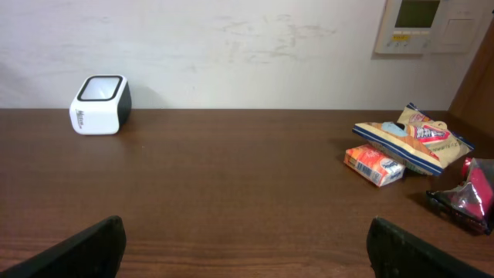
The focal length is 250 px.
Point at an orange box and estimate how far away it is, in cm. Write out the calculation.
Position in the image: (374, 166)
Endpoints: (365, 178), (380, 152)
Span in pixels = √((380 − 365)² + (178 − 152)²) = 30 px
Actual span ≈ 4.8 cm
Depth = focal length × actual span ÷ span in pixels = 250 × 4.8 ÷ 30 = 40.0 cm
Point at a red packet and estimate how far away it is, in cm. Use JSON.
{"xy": [472, 198], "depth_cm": 32.8}
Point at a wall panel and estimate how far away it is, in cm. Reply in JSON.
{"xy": [421, 23], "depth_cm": 55.0}
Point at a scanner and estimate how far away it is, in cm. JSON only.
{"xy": [101, 104], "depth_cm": 47.9}
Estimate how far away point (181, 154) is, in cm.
44.7
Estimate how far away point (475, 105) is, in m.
0.59
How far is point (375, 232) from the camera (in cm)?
9.0
